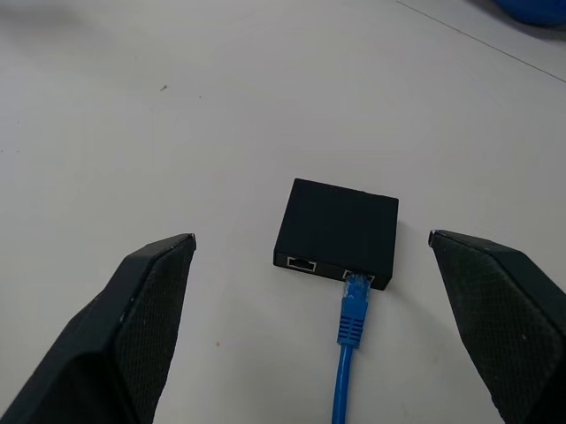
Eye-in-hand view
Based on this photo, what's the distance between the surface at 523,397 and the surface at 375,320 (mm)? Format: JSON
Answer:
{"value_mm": 93}
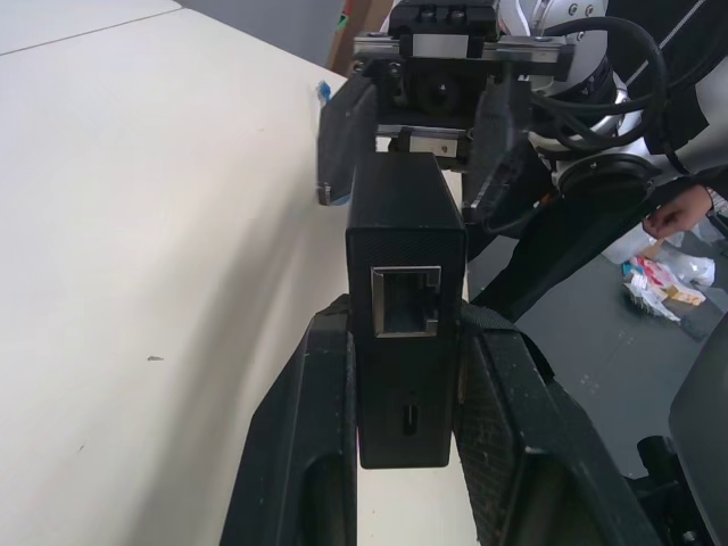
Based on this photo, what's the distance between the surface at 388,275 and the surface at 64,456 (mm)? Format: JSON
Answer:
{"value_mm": 154}
